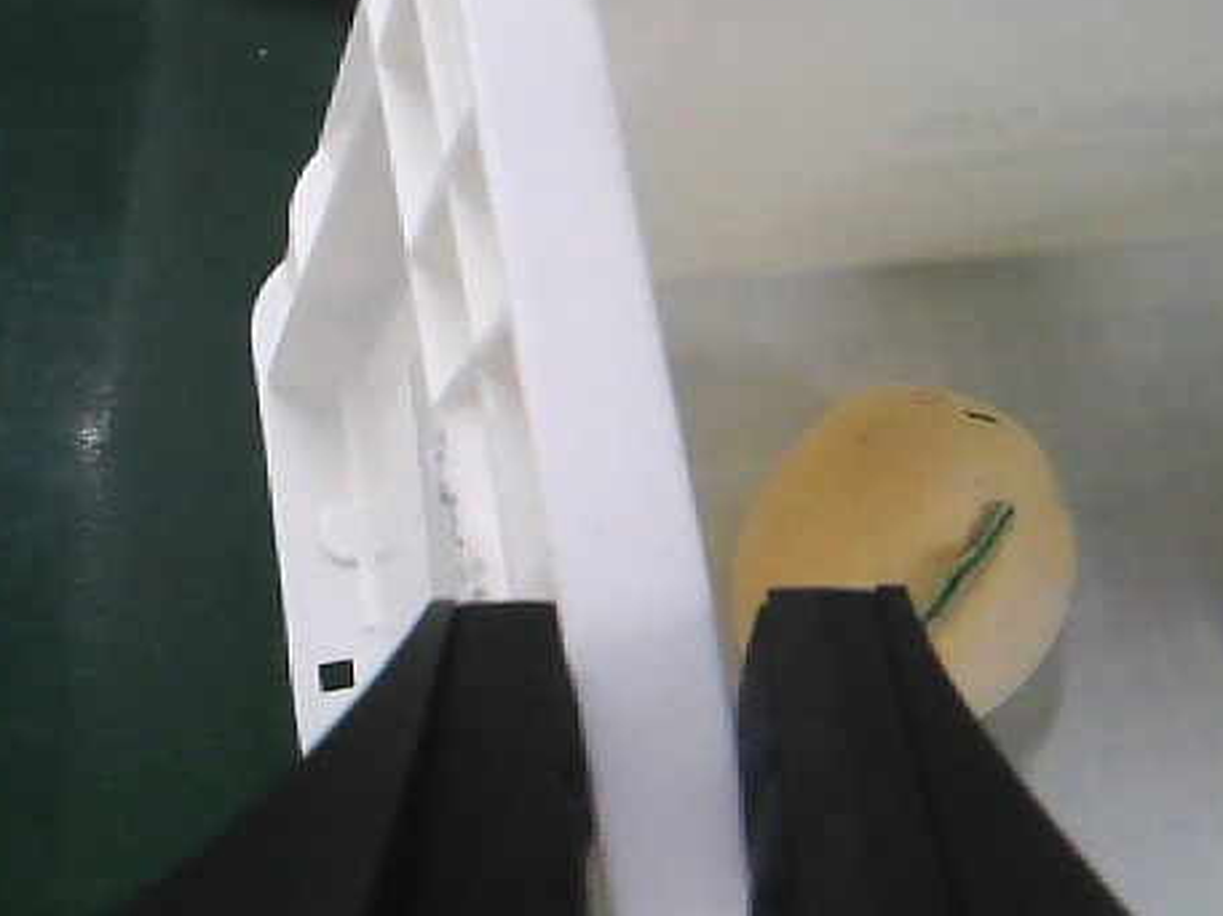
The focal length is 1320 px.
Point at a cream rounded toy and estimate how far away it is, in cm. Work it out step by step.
Position in the image: (919, 488)
Opposite edges: (758, 497), (1071, 582)
Size in the image = √((1071 − 758)² + (582 − 497)²) = 324 px
Physical size ≈ 8.2 cm
Distance from the camera = focal length × physical size / size in the image = 1320 × 8.2 / 324 = 33.4 cm
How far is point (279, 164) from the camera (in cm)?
40.3
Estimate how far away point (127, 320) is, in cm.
37.6
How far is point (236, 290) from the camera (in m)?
0.39
